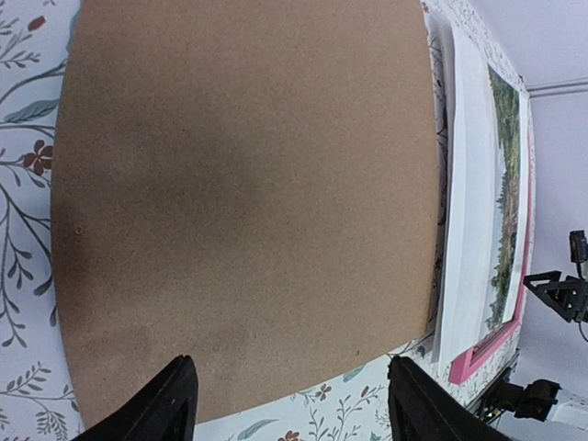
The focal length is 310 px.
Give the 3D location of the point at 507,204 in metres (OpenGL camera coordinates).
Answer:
(0.323, 0.018, -0.391)

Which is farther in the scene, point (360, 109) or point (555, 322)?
point (555, 322)

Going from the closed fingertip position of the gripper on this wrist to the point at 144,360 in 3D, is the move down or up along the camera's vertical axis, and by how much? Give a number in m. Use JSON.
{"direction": "down", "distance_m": 0.020}

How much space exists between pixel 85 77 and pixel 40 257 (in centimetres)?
8.4

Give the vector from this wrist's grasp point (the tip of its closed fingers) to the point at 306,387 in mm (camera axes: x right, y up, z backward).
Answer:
(10, -66, -101)

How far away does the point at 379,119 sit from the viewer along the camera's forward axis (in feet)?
0.75

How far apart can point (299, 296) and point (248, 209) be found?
0.210 feet

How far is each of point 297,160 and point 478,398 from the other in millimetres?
598

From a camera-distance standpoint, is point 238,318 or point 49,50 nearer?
point 49,50

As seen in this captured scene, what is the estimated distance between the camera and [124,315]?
0.13 meters

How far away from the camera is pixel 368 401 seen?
245 millimetres

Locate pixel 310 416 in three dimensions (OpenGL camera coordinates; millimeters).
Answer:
(14, -151, -203)

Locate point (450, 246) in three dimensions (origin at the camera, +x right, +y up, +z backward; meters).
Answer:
(0.156, -0.029, -0.278)

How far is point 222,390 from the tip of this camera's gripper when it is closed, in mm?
91

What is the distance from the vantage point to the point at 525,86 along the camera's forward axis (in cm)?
65.7

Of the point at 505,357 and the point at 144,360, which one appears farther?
the point at 505,357

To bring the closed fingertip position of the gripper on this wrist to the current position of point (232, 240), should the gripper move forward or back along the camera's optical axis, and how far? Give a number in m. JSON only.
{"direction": "forward", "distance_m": 0.067}

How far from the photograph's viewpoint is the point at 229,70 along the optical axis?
0.15 m

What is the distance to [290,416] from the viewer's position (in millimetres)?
192

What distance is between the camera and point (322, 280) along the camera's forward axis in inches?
7.79

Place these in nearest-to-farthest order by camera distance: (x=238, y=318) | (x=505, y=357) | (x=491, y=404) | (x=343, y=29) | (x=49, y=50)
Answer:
1. (x=49, y=50)
2. (x=238, y=318)
3. (x=343, y=29)
4. (x=491, y=404)
5. (x=505, y=357)

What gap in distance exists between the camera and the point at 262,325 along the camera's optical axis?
0.568 ft

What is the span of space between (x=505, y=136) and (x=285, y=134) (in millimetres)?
394

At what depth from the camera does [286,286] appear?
18.2 centimetres

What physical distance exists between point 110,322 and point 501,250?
464 mm

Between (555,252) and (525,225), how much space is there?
31.7 centimetres

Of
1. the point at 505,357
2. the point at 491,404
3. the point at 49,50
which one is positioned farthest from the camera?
the point at 505,357
